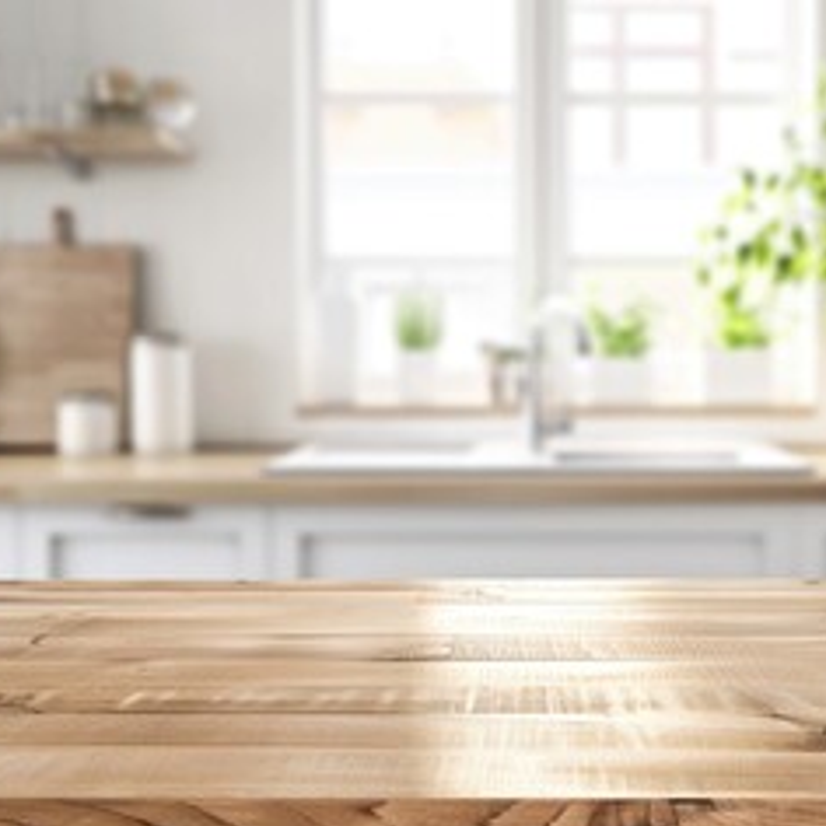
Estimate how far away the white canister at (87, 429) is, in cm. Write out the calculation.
Opposite edges: (54, 425), (120, 425)
Actual size ≈ 12.3 cm
Size in the image = 120 - 54 = 66 px
Focal length ≈ 1710 px
Depth = focal length × actual size / size in the image = 1710 × 12.3 / 66 = 318.7 cm
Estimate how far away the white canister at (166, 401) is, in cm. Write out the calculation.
Opposite edges: (161, 333), (163, 455)
Actual size ≈ 22.8 cm
Size in the image = √((163 - 161)² + (455 - 333)²) = 122 px
Depth = focal length × actual size / size in the image = 1710 × 22.8 / 122 = 319.6 cm
